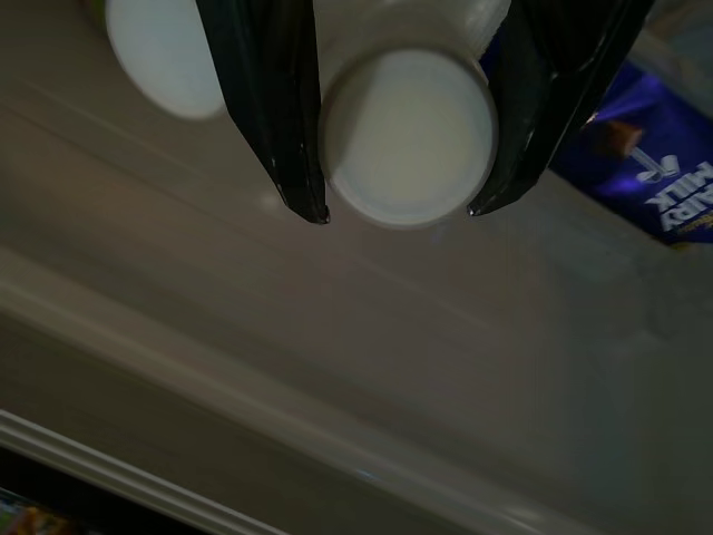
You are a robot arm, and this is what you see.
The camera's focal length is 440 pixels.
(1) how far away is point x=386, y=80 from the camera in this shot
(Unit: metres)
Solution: 0.08 metres
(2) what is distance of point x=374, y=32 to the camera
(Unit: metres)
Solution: 0.08 metres
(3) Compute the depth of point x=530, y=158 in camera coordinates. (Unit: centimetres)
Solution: 8 centimetres
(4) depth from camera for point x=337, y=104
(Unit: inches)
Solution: 3 inches
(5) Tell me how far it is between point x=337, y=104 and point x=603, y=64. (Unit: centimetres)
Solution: 4 centimetres
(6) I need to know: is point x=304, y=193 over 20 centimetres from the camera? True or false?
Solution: false
